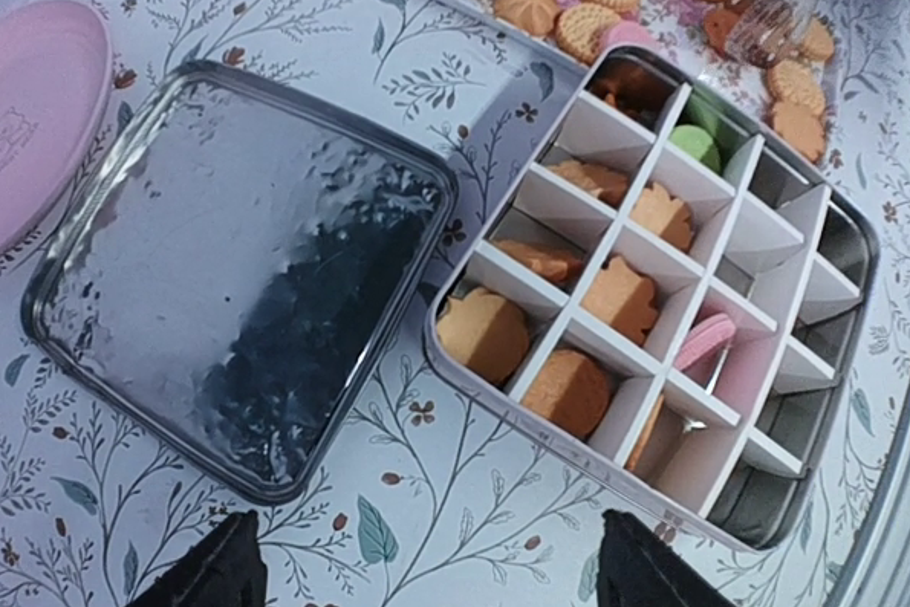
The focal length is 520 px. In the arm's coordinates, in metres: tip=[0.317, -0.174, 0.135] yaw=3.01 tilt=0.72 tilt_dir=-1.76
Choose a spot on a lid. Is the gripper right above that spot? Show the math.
Lid: at (225, 285)
Where the gripper would land: (418, 476)
Error right in the picture ≈ -0.094 m
Error up in the picture ≈ 0.086 m
Picture right, in the arm's axes = (cos(yaw), sin(yaw)) = (cos(3.01), sin(3.01)) = (-0.991, 0.131)
Picture up, in the arm's axes = (-sin(yaw), cos(yaw)) = (-0.131, -0.991)
Move = error right × picture right + error up × picture up = -0.094 × (-0.991, 0.131) + 0.086 × (-0.131, -0.991) = (0.082, -0.098) m
Goal = tip + move = (0.317, -0.174) + (0.082, -0.098) = (0.399, -0.272) m
Distance to move = √(0.082² + (-0.098)²) = 0.128 m
Lined up (within 0.02 m)? 0.128 ≥ 0.02, so no
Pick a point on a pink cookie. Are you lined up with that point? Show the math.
Pink cookie: at (711, 335)
Where the gripper would land: (418, 476)
Error right in the picture ≈ 0.122 m
Error up in the picture ≈ 0.054 m
Picture right, in the arm's axes = (cos(yaw), sin(yaw)) = (cos(3.01), sin(3.01)) = (-0.991, 0.131)
Picture up, in the arm's axes = (-sin(yaw), cos(yaw)) = (-0.131, -0.991)
Move = error right × picture right + error up × picture up = 0.122 × (-0.991, 0.131) + 0.054 × (-0.131, -0.991) = (-0.128, -0.038) m
Goal = tip + move = (0.317, -0.174) + (-0.128, -0.038) = (0.189, -0.212) m
Distance to move = √((-0.128)² + (-0.038)²) = 0.134 m
Lined up (within 0.02 m)? 0.134 ≥ 0.02, so no
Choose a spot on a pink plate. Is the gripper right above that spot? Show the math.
Pink plate: at (28, 86)
Where the gripper would land: (418, 476)
Error right in the picture ≈ -0.269 m
Error up in the picture ≈ 0.223 m
Picture right, in the arm's axes = (cos(yaw), sin(yaw)) = (cos(3.01), sin(3.01)) = (-0.991, 0.131)
Picture up, in the arm's axes = (-sin(yaw), cos(yaw)) = (-0.131, -0.991)
Move = error right × picture right + error up × picture up = -0.269 × (-0.991, 0.131) + 0.223 × (-0.131, -0.991) = (0.237, -0.256) m
Goal = tip + move = (0.317, -0.174) + (0.237, -0.256) = (0.554, -0.430) m
Distance to move = √(0.237² + (-0.256)²) = 0.349 m
Lined up (within 0.02 m)? 0.349 ≥ 0.02, so no
